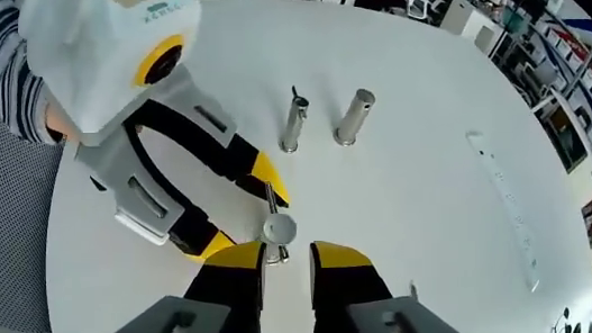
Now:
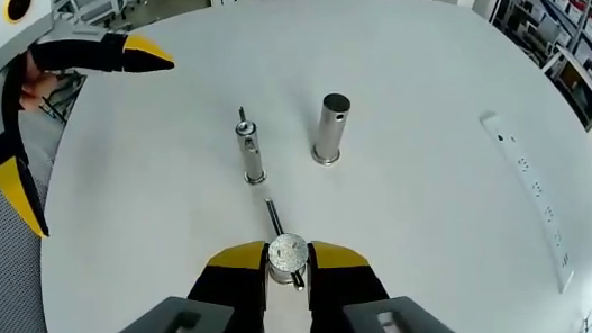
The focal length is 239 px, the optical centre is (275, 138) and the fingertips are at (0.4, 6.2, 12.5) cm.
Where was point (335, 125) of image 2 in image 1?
[361, 113]
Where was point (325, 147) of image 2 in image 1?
[346, 131]
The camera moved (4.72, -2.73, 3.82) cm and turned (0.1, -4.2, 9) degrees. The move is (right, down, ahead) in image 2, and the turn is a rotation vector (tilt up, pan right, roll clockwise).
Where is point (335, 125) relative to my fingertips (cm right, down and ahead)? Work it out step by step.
Same point in image 1: (361, 113)
Lens distortion: too large to triangulate
Depth ≈ 16.9 cm
Right of the camera ≈ 4.4 cm
Down from the camera ≈ -0.9 cm
From the fingertips = (right, down, depth) - fingertips = (4.4, -0.9, 16.9) - (0.4, 6.2, 12.5) = (4.0, -7.1, 4.4) cm
Between the fingers? no
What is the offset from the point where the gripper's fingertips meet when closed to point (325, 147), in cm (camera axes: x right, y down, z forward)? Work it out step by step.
Same point in image 1: (346, 131)
Lens distortion: too large to triangulate
Depth ≈ 19.2 cm
Right of the camera = (x - centre x) · depth / focal length = (325 - 275) · 19.2 / 239 = 4.0 cm
Down from the camera = (y - centre y) · depth / focal length = (147 - 138) · 19.2 / 239 = 0.7 cm
From the fingertips = (right, down, depth) - fingertips = (4.0, 0.7, 19.2) - (0.4, 6.2, 12.5) = (3.6, -5.5, 6.7) cm
Between the fingers? no
